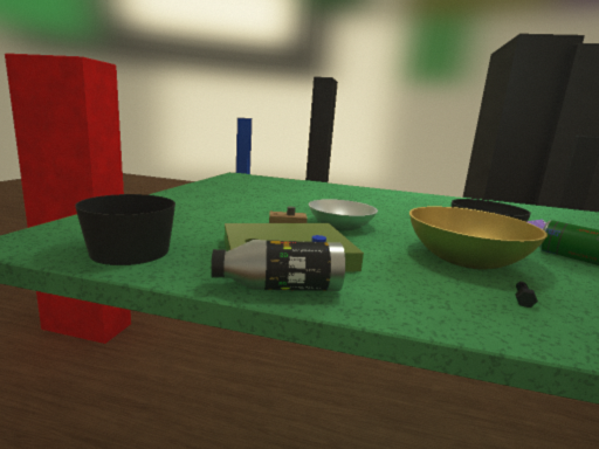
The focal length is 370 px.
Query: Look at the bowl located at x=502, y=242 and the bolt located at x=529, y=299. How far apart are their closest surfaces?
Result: 36 millimeters
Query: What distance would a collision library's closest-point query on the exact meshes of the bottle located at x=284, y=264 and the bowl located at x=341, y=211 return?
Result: 181 millimeters
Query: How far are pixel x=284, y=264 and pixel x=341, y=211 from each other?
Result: 359 millimeters
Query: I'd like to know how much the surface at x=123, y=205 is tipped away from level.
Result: 82°
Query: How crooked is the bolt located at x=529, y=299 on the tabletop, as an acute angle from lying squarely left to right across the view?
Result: 67°
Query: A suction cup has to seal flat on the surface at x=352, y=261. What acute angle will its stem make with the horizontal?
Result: 0°
